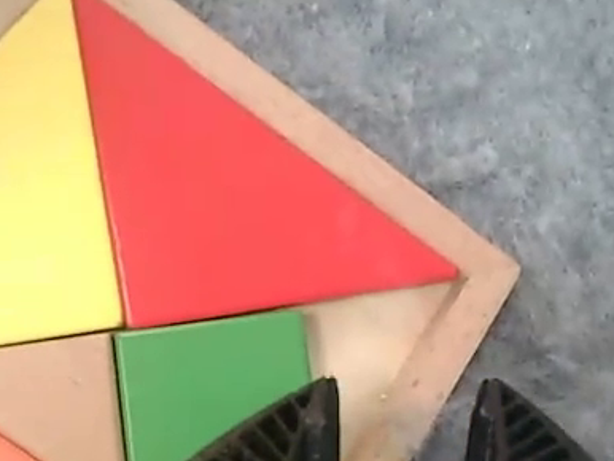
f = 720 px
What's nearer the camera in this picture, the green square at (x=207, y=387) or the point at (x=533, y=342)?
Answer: the green square at (x=207, y=387)
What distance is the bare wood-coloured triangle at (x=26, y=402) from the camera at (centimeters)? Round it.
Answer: 13 cm
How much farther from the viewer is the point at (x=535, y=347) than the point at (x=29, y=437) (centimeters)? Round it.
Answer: 3 cm
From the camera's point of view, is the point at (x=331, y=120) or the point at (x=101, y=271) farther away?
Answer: the point at (x=331, y=120)
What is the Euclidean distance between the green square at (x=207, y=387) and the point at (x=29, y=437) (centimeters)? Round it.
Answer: 3 cm
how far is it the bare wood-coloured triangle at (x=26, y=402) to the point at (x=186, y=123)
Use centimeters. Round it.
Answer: 6 cm
